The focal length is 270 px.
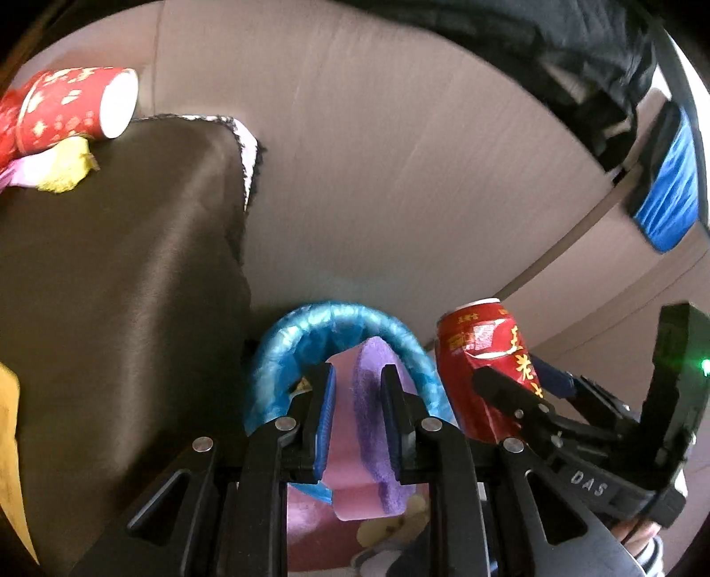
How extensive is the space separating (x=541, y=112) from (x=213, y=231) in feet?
0.79

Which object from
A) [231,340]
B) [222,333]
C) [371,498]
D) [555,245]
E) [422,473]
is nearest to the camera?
[422,473]

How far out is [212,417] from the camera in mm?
122

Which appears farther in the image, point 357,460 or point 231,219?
point 231,219

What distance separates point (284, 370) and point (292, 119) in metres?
0.26

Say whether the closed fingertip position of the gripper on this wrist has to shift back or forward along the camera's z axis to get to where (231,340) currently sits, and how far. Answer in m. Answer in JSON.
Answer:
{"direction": "forward", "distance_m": 0.049}

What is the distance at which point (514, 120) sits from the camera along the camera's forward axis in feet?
0.48

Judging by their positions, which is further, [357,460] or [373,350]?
[373,350]

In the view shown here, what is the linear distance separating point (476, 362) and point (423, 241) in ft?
0.51

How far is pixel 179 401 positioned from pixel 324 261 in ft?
0.73

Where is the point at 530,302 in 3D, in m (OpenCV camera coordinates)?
(0.284, 0.006, 0.384)

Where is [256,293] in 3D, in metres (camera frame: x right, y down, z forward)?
(-0.125, -0.007, 0.329)

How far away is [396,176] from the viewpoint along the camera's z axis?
0.658 feet

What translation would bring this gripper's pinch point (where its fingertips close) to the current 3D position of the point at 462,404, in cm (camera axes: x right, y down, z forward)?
(6.4, 2.9, 1.7)

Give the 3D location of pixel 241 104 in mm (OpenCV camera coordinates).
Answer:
(-75, -128, 136)

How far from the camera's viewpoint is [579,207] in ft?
0.71

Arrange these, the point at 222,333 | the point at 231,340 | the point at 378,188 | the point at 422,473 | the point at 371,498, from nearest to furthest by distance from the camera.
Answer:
the point at 422,473
the point at 371,498
the point at 222,333
the point at 231,340
the point at 378,188

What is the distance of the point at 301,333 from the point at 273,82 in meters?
0.26

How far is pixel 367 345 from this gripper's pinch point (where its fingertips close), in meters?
0.01

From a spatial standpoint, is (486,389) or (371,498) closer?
(371,498)

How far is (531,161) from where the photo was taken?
17.8cm

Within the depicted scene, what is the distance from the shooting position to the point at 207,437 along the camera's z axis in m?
0.07

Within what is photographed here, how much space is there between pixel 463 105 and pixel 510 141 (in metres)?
0.05

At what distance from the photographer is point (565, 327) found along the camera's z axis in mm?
551

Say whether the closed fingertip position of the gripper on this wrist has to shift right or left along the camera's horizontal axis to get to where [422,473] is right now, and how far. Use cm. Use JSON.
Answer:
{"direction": "right", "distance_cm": 1.9}

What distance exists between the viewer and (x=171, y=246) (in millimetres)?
90

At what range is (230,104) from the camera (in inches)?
5.26
